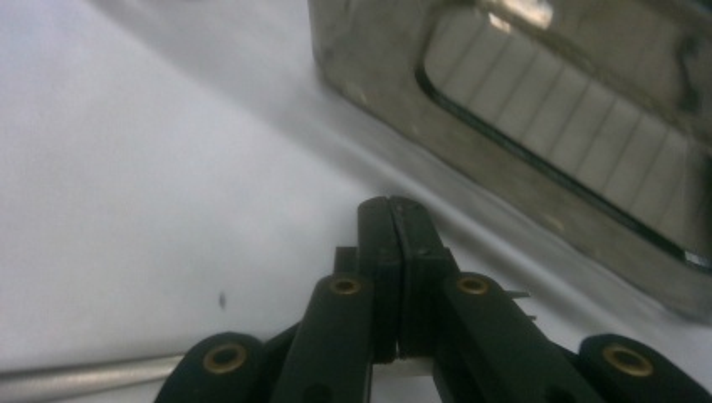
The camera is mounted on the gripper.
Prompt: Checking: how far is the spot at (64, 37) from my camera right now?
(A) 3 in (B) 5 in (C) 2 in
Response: B

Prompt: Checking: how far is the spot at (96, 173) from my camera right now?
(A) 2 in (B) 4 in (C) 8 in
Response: B

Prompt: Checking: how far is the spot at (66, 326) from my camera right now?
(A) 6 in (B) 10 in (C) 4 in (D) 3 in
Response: C

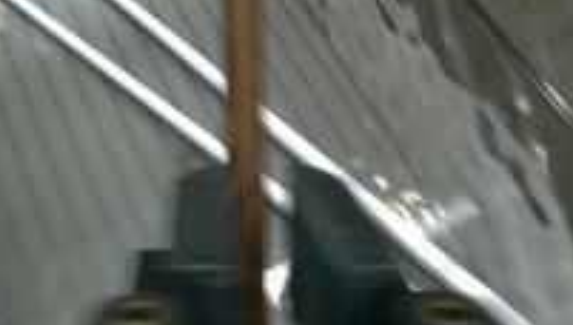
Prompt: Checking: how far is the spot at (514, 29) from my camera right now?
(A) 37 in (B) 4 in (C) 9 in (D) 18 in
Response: C

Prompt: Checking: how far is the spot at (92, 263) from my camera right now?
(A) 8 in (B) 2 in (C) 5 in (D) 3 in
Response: A

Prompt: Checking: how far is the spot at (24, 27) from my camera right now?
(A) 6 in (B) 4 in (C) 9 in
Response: C

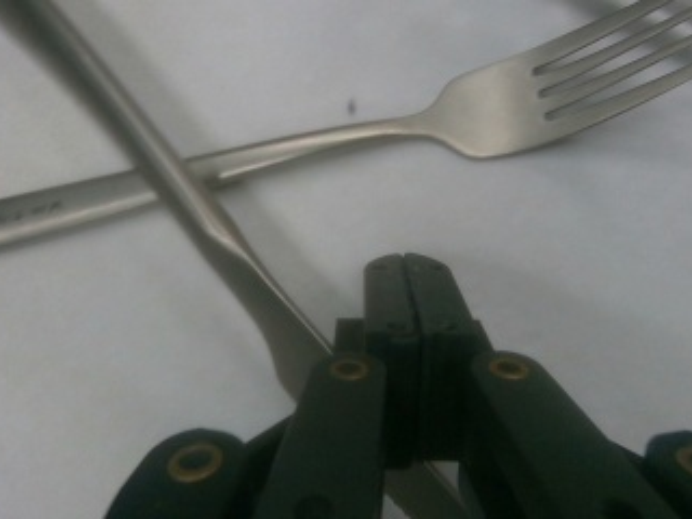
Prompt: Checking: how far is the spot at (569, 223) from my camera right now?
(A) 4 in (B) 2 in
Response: A

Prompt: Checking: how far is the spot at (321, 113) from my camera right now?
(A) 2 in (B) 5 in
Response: B

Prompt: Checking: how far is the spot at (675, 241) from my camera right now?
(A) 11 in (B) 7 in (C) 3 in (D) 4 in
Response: D

